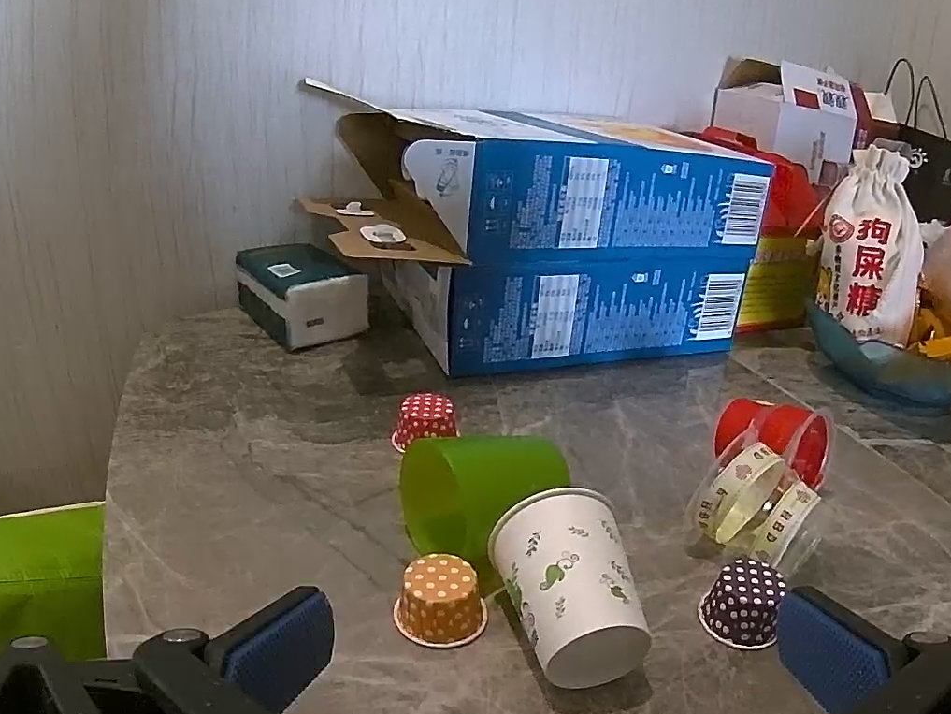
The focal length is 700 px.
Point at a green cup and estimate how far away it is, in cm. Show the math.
Pixel: (457, 486)
Edges: (484, 436), (484, 579)
Apparent span = 579 - 436 = 143 px
True span ~ 7.9 cm
Depth = focal length * true span / apparent span = 700 * 7.9 / 143 = 38.7 cm
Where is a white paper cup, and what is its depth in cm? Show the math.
Pixel: (555, 548)
Edges: (538, 494), (601, 683)
Apparent span = sqrt((601 - 538)**2 + (683 - 494)**2) = 199 px
True span ~ 10.0 cm
Depth = focal length * true span / apparent span = 700 * 10.0 / 199 = 35.2 cm
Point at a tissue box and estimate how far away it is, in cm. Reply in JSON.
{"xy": [296, 291], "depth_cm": 59.7}
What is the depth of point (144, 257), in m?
0.64
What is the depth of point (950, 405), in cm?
63.1
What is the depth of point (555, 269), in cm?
58.5
